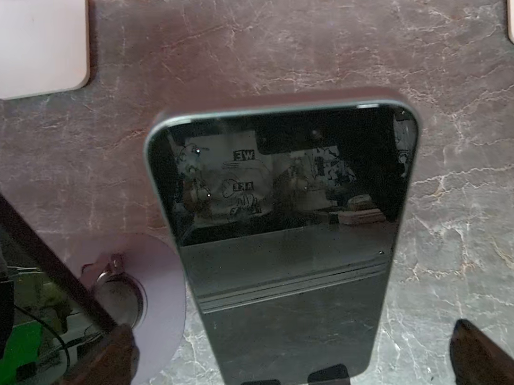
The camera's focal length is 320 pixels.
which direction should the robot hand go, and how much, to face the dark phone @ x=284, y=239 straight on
3 mm left, then 22 mm up
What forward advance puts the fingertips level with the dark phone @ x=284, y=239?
about 15 mm
